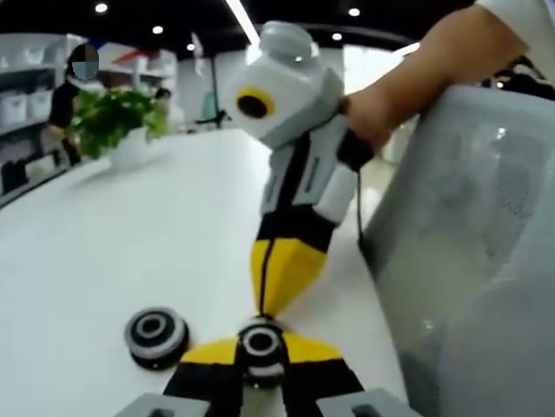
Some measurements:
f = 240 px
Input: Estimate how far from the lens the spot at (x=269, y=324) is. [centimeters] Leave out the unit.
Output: 13.2
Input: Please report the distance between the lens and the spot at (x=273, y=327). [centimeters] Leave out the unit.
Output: 12.9
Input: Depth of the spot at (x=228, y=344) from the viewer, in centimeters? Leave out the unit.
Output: 9.7
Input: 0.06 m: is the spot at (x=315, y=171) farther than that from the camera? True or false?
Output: true
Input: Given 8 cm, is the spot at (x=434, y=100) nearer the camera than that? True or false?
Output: false
